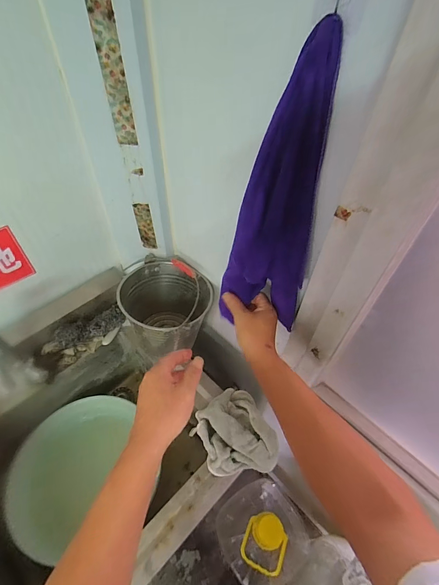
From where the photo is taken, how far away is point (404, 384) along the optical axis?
25.40 inches

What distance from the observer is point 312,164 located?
0.38 m

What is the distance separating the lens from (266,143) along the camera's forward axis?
1.315 ft

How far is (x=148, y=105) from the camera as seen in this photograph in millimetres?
568

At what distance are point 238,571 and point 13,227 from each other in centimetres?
122.2

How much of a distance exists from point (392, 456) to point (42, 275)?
0.87 m

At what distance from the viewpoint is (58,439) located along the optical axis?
80.1 centimetres

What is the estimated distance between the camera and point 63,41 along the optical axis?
21.42 inches

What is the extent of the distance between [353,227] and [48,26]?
23.74 inches

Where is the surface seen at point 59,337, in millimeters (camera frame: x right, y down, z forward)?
(-415, 118, 803)

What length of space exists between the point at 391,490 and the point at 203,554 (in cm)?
126.2

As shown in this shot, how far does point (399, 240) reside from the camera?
0.36 meters

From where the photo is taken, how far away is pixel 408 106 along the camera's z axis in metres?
0.28

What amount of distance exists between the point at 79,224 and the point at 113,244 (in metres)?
0.12

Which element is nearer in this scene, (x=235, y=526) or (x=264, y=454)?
(x=264, y=454)

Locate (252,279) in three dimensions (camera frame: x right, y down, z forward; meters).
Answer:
(0.054, -0.021, 0.508)

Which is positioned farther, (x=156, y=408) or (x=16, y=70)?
(x=16, y=70)

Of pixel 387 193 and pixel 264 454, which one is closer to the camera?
pixel 387 193

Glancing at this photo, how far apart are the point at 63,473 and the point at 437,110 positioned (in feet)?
3.23

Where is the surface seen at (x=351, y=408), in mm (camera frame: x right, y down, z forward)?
(282, 247, 660)

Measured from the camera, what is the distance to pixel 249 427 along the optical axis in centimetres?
70.1

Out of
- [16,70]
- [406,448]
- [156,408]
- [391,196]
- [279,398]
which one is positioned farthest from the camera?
[406,448]

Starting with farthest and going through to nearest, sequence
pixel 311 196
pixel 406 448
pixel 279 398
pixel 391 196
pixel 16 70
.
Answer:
pixel 406 448, pixel 16 70, pixel 279 398, pixel 311 196, pixel 391 196
